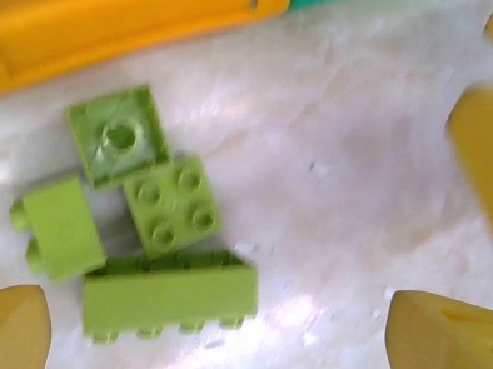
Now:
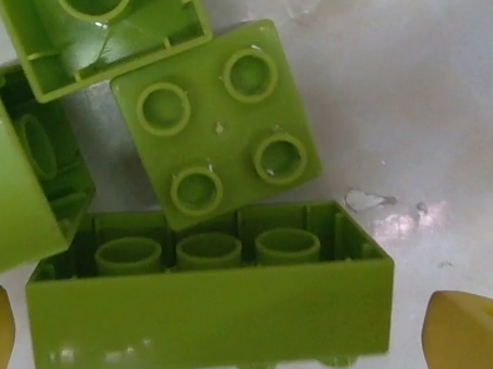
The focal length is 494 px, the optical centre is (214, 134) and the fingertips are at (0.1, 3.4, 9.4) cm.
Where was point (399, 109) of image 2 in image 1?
[259, 197]
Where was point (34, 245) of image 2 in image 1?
[89, 258]
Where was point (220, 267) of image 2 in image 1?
[173, 271]
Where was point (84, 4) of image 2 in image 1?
[114, 144]
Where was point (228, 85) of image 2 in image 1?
[181, 184]
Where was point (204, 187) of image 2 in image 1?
[167, 234]
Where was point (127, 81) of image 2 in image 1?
[132, 180]
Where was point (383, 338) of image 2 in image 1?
[254, 308]
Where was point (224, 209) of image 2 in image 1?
[176, 246]
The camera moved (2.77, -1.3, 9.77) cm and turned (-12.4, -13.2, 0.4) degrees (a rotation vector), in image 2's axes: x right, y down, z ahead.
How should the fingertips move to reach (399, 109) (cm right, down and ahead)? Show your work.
In image 1: (259, 197)
Lens distortion: small
Corrected for the turn = (259, 197) rotated by (12.4, 13.2, -0.4) degrees = (378, 89)
Disparity in x = 378 - 399 = -21 px
Pixels from centre = 378 - 214 = 164 px
Depth = (focal length * move right - pixels from centre * move ahead) / disparity = (494 * 2.77 - 164 * 9.77) / (-21) = (1368.38 - 1602.28) / (-21) = -233.9 / (-21) = 11.1 cm
Right of the camera = (x - centre x) * depth / focal length = (399 - 214) * 11.1 / 494 = 4.2 cm
Down from the camera = (y - centre y) * depth / focal length = (109 - 134) * 11.1 / 494 = -0.6 cm
Offset = (right, down, depth) - fingertips = (4.2, -0.6, 11.1) - (0.1, 3.4, 9.4) = (4.1, -4.0, 1.7) cm
Is that point where the fingertips would close? no
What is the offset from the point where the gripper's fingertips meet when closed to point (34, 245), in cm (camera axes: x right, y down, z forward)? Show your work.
In image 1: (89, 258)
Lens distortion: small
Corrected for the turn = (89, 258) rotated by (12.4, 13.2, -0.4) degrees = (208, 147)
Disparity in x = 208 - 34 = 174 px
Pixels from centre = 208 - 214 = -6 px
Depth = (focal length * move right - pixels from centre * move ahead) / disparity = (494 * 2.77 - (-6) * 9.77) / 174 = (1368.38 - (-58.62)) / 174 = 1427 / 174 = 8.2 cm
Right of the camera = (x - centre x) * depth / focal length = (34 - 214) * 8.2 / 494 = -3.0 cm
Down from the camera = (y - centre y) * depth / focal length = (245 - 134) * 8.2 / 494 = 1.8 cm
Offset = (right, down, depth) - fingertips = (-3.0, 1.8, 8.2) - (0.1, 3.4, 9.4) = (-3.1, -1.6, -1.2) cm
Is that point where the fingertips would close? no
